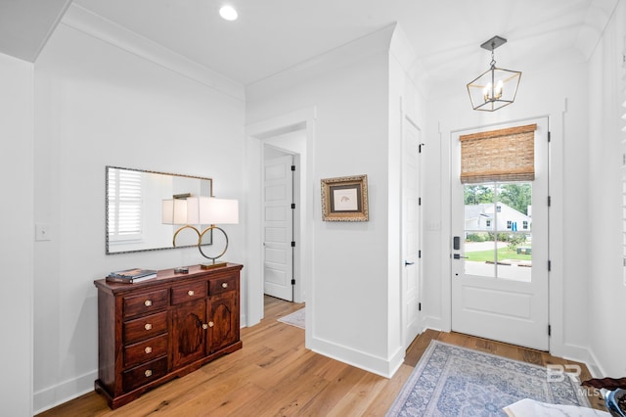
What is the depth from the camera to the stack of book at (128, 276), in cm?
220.3
